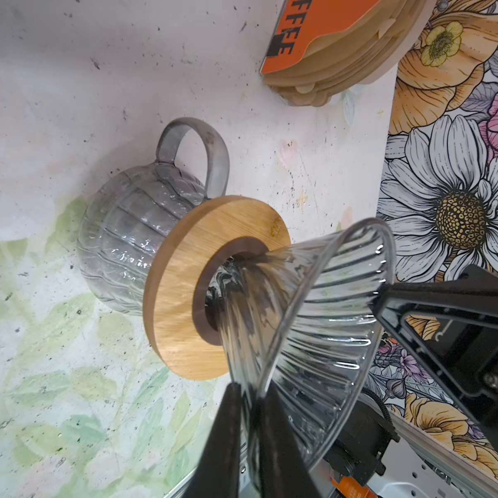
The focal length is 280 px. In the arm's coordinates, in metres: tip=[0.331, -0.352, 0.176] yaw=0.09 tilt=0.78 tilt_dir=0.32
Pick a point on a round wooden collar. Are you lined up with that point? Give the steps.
Round wooden collar: at (233, 225)
Where the gripper would land if it went straight down: (167, 328)
Gap right in the image ≈ 0.041 m
Gap up in the image ≈ 0.040 m
Image right, in the arm's axes = (cos(yaw), sin(yaw)) = (cos(0.09), sin(0.09)) = (0.996, 0.090)
Image up, in the arm's axes = (-sin(yaw), cos(yaw)) = (-0.090, 0.996)
Move = gap right × image right + gap up × image up = 0.041 × (0.996, 0.090) + 0.040 × (-0.090, 0.996) = (0.037, 0.044) m
Target = tip + move = (0.331, -0.352) + (0.037, 0.044) = (0.368, -0.308) m
Length of the move = √(0.037² + 0.044²) = 0.057 m
Lined up (within 0.02 m)? 0.057 ≥ 0.02, so no
